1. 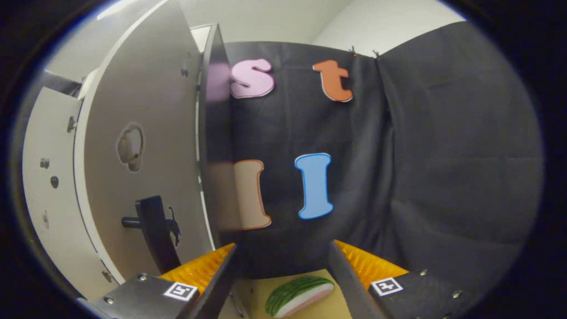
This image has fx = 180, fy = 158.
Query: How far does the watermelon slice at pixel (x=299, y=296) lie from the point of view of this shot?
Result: around 42.7 centimetres
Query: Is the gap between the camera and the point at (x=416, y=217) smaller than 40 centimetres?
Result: no
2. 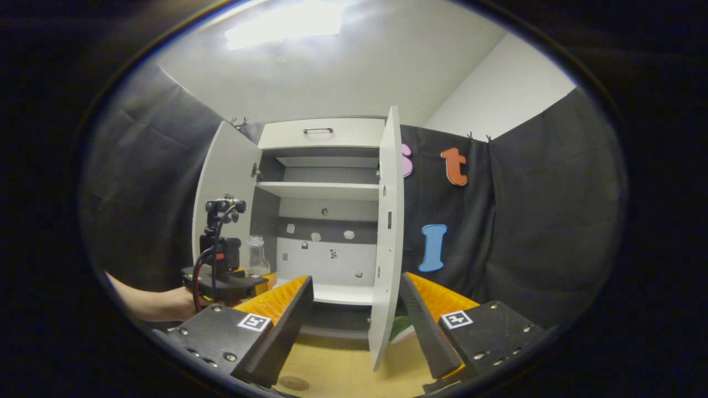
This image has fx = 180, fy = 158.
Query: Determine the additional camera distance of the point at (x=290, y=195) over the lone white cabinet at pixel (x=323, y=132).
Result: around 16.7 centimetres
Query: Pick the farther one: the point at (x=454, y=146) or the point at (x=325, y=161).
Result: the point at (x=454, y=146)
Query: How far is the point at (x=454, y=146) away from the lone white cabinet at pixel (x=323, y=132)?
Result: around 89.5 centimetres
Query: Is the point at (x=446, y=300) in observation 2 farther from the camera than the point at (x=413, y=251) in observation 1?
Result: no
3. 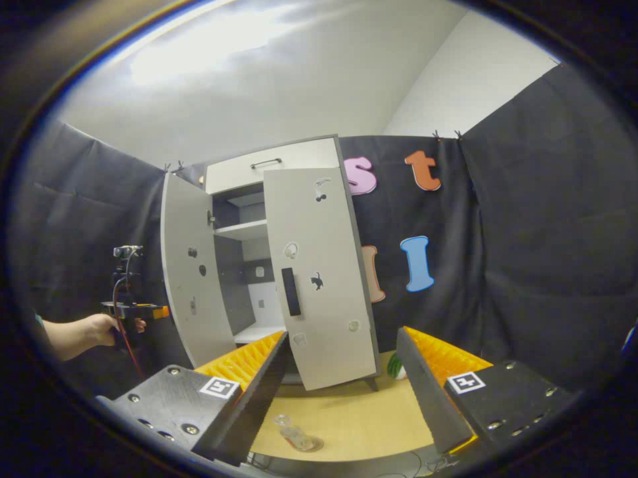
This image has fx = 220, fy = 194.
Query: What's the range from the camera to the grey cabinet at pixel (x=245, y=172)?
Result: around 71.1 centimetres
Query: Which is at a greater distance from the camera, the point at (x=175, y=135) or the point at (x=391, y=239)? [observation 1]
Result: the point at (x=391, y=239)
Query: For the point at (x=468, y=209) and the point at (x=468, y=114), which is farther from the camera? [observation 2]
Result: the point at (x=468, y=114)
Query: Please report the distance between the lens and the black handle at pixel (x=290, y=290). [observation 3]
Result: around 54.2 centimetres
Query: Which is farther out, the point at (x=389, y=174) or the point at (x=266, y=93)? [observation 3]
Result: the point at (x=266, y=93)
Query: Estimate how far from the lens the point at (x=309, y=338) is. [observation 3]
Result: around 54.1 centimetres
